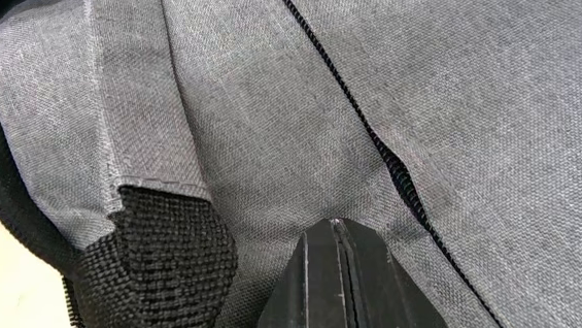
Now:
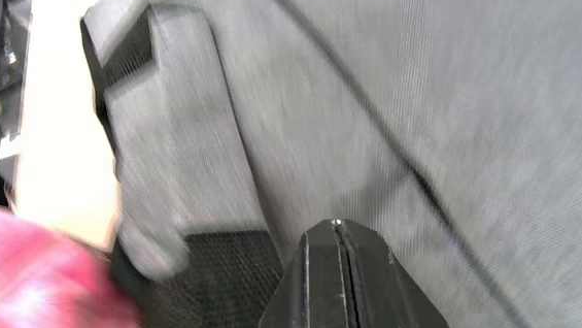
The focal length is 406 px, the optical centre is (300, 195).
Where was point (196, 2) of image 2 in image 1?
out of view
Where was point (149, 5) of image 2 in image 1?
out of view
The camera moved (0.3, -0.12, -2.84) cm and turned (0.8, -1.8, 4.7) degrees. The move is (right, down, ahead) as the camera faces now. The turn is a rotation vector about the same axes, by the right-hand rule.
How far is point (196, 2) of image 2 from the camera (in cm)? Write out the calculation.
In image 1: out of view, so can't triangulate
Estimated depth ~ 13.8 cm
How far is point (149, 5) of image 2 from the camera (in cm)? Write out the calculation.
In image 1: out of view, so can't triangulate
Estimated depth ~ 13.3 cm
